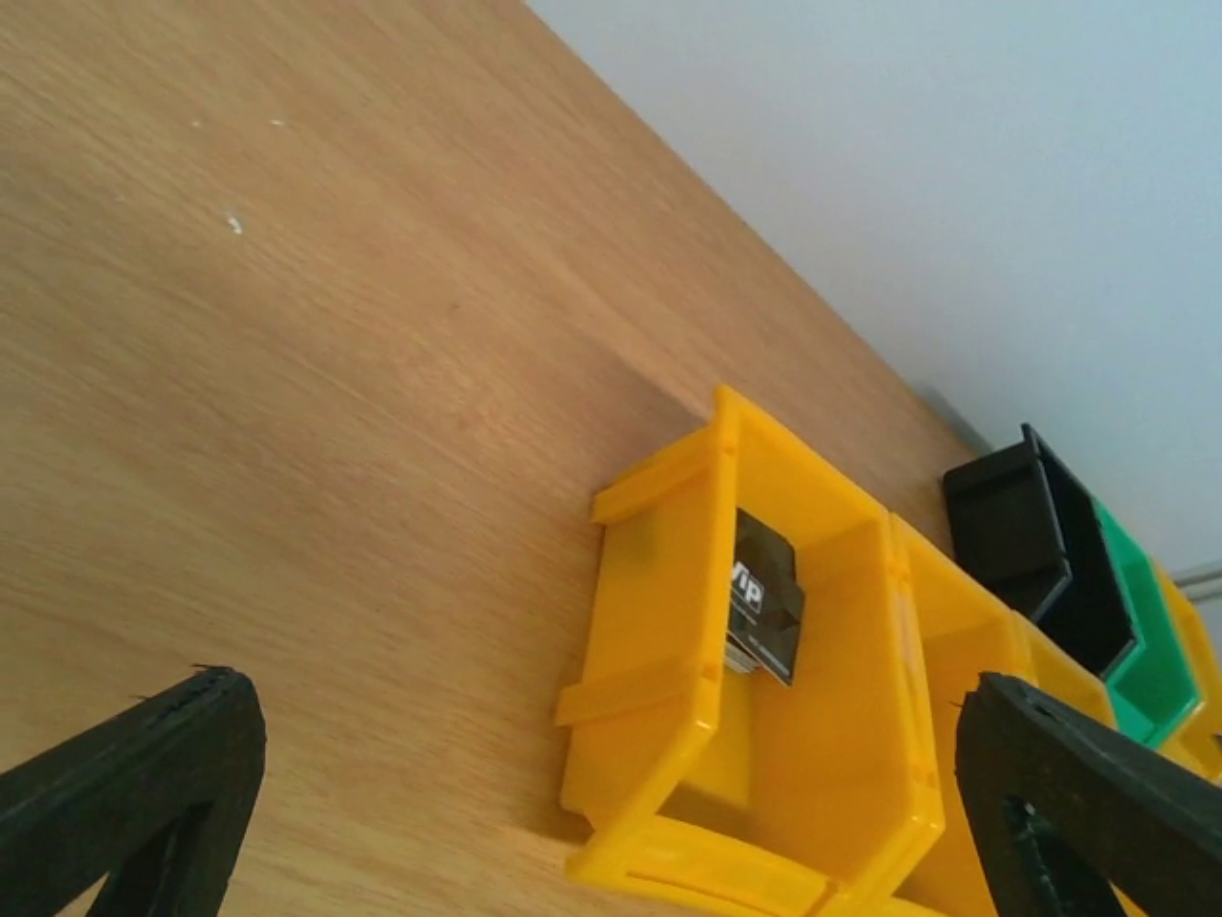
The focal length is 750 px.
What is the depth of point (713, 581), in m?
0.245
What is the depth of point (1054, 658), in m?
0.432
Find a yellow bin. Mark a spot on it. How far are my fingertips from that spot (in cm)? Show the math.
Where the fingertips would meet: pixel (610, 717), depth ≈ 9.5 cm
Yellow bin: pixel (736, 793), depth ≈ 31.7 cm
Forward = object depth - fingertip depth = 31.7 - 9.5 = 22.2 cm
Right of the fingertips ≈ 5.5 cm
Down from the fingertips ≈ 11.1 cm
Distance = √(forward² + right² + down²) = √(22.2² + 5.5² + 11.1²) = 25.4 cm
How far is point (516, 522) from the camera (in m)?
0.301
